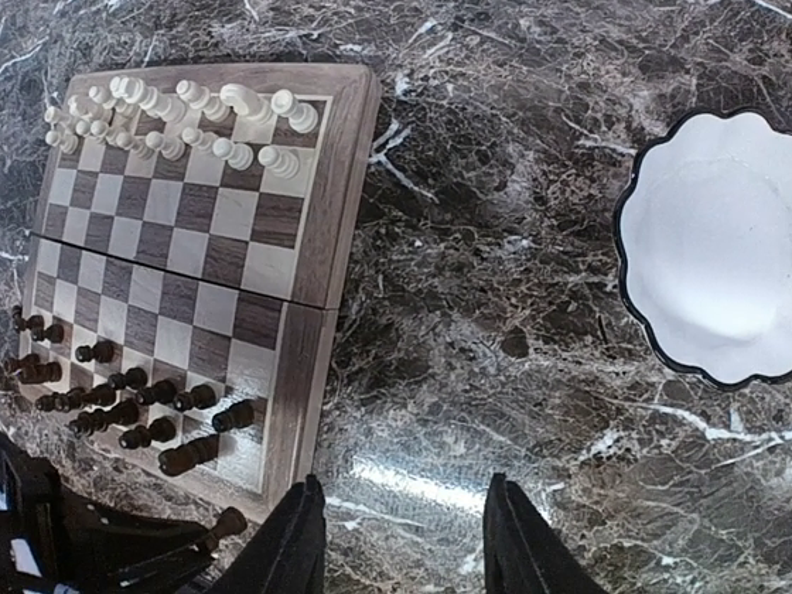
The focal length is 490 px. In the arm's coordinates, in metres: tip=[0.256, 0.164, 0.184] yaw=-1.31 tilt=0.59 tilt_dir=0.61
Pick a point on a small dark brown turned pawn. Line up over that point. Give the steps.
Small dark brown turned pawn: at (163, 392)
Spot straight below the gripper: (475, 381)
Gap right in the image ≈ -0.190 m
Gap up in the image ≈ -0.014 m
Image right, in the arm's axes = (cos(yaw), sin(yaw)) = (cos(-1.31), sin(-1.31)) = (0.258, -0.966)
Image up, in the arm's axes = (-sin(yaw), cos(yaw)) = (0.966, 0.258)
Move = gap right · image right + gap up · image up = -0.190 · (0.258, -0.966) + (-0.014) · (0.966, 0.258) = (-0.063, 0.180) m
Goal = tip + move = (0.256, 0.164) + (-0.063, 0.180) = (0.193, 0.344) m
Length of the move = √((-0.063)² + 0.180²) = 0.191 m
Lined up already (within 0.02 m)? 0.191 ≥ 0.02, so no
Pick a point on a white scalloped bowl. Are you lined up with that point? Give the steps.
White scalloped bowl: at (734, 251)
Spot straight below the gripper: (475, 381)
Gap right in the image ≈ 0.150 m
Gap up in the image ≈ 0.068 m
Image right, in the arm's axes = (cos(yaw), sin(yaw)) = (cos(-1.31), sin(-1.31)) = (0.258, -0.966)
Image up, in the arm's axes = (-sin(yaw), cos(yaw)) = (0.966, 0.258)
Move = gap right · image right + gap up · image up = 0.150 · (0.258, -0.966) + 0.068 · (0.966, 0.258) = (0.104, -0.127) m
Goal = tip + move = (0.256, 0.164) + (0.104, -0.127) = (0.360, 0.037) m
Length of the move = √(0.104² + (-0.127)²) = 0.164 m
Lined up (within 0.02 m)? 0.164 ≥ 0.02, so no
